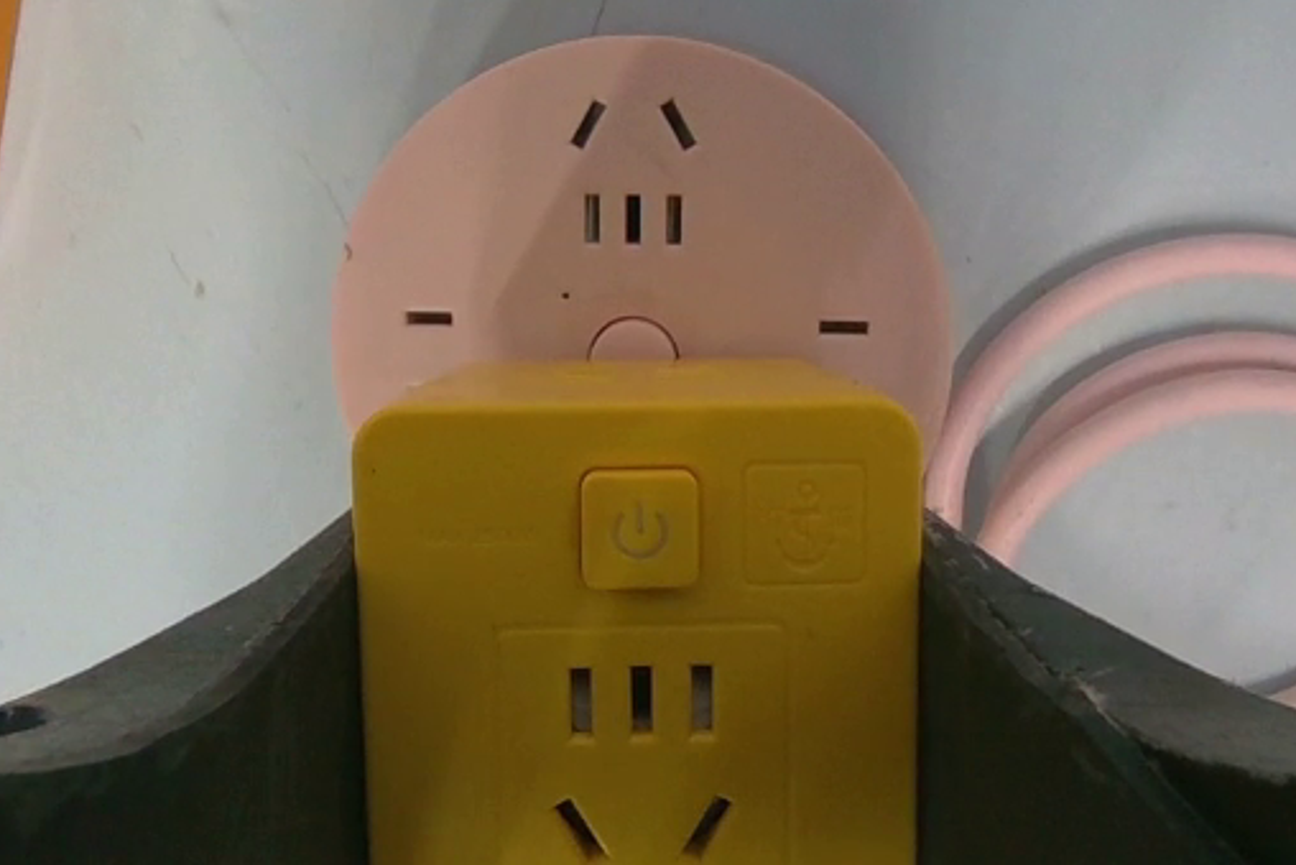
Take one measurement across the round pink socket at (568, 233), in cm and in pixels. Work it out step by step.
Actual span ≈ 8.9 cm
Edges: (353, 226), (931, 247)
Apparent span = √((931 - 353)² + (247 - 226)²) = 578 px
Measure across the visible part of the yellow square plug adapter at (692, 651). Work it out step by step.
Actual span ≈ 5.5 cm
Edges: (362, 656), (913, 649)
Apparent span = √((913 - 362)² + (656 - 649)²) = 551 px
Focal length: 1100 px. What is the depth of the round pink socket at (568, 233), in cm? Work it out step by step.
Distance = focal length × actual span / apparent span = 1100 × 8.9 / 578 = 16.9 cm
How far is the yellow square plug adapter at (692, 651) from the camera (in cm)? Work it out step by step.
Distance = focal length × actual span / apparent span = 1100 × 5.5 / 551 = 11.0 cm
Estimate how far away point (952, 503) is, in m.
0.202
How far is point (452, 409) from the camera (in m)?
0.110
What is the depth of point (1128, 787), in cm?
6.9
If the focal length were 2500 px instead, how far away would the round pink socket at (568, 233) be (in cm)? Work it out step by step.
Distance = focal length × actual span / apparent span = 2500 × 8.9 / 578 = 38.5 cm
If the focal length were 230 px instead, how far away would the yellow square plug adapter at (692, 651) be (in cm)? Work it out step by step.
Distance = focal length × actual span / apparent span = 230 × 5.5 / 551 = 2.3 cm
